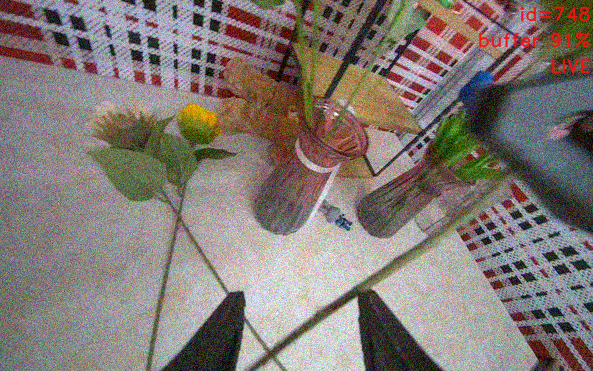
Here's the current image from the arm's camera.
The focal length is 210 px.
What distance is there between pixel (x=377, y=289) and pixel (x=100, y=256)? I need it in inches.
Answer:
17.5
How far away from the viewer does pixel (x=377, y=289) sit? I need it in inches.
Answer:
16.1
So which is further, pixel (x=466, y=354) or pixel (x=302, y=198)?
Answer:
pixel (x=466, y=354)
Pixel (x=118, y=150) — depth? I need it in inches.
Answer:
11.5
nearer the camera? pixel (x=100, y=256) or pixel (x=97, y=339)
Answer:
pixel (x=97, y=339)
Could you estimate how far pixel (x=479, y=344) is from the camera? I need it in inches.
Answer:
17.5
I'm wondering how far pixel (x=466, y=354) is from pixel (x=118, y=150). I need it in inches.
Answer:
27.6
